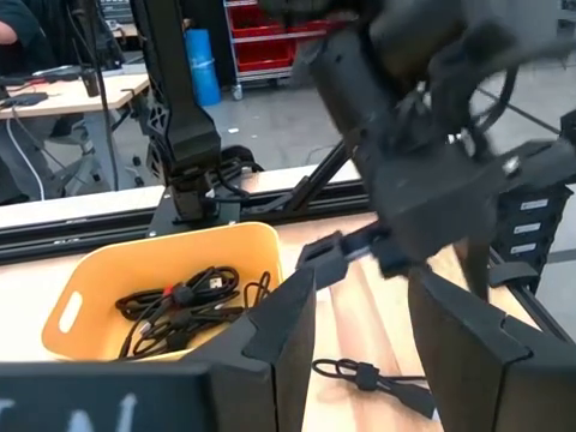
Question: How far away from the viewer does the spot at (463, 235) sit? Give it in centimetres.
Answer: Estimated at 18.2 cm.

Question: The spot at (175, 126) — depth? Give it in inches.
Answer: Roughly 18.8 in from the viewpoint.

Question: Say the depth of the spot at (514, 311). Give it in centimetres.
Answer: Maybe 38.2 cm.

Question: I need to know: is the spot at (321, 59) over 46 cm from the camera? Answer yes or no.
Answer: no

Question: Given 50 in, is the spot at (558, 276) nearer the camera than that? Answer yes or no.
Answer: no

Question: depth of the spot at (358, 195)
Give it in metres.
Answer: Close to 0.591 m.

